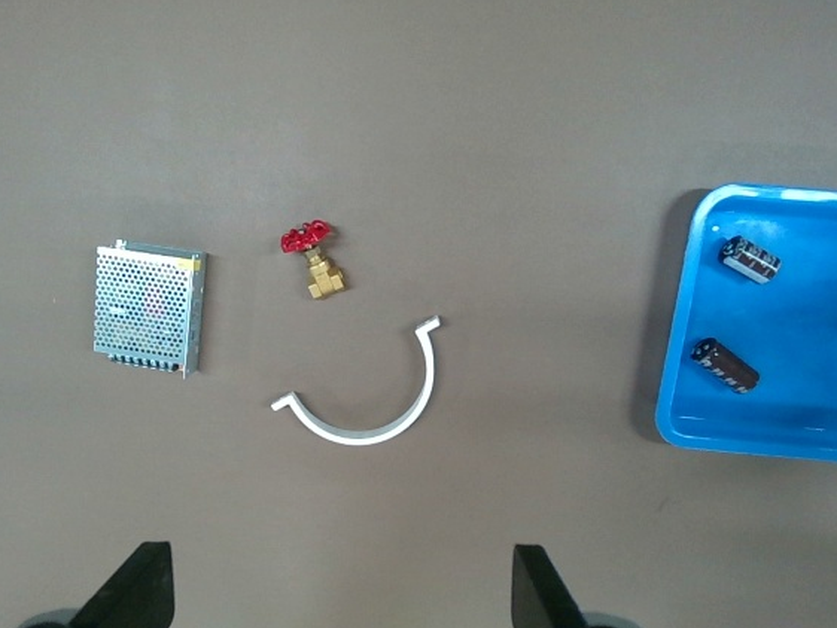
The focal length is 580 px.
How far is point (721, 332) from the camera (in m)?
0.59
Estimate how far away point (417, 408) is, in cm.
60.7
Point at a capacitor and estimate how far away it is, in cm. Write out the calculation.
Position in the image: (709, 354)
Endpoints: (696, 343), (754, 387)
Size in pixels = sqrt((754 - 696)**2 + (387 - 343)**2) = 73 px
Physical size ~ 7.2 cm
Depth = focal length * physical size / size in pixels = 580 * 7.2 / 73 = 57.2 cm
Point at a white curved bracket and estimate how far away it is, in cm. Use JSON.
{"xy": [329, 432], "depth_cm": 62.2}
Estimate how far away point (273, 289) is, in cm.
61.2
